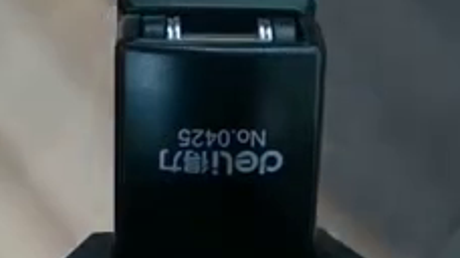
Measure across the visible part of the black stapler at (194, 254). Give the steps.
Actual size ~ 2.7 cm
Endpoints: (113, 254), (313, 256)
Size in the image = sqrt((313 - 113)**2 + (256 - 254)**2) = 200 px
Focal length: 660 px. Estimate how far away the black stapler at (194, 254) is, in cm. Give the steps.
Depth = focal length * actual size / size in the image = 660 * 2.7 / 200 = 8.9 cm
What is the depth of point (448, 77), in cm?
29.1
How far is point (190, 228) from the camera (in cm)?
8.8
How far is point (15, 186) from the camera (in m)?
0.328
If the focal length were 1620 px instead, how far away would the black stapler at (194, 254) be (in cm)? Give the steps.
Depth = focal length * actual size / size in the image = 1620 * 2.7 / 200 = 21.9 cm
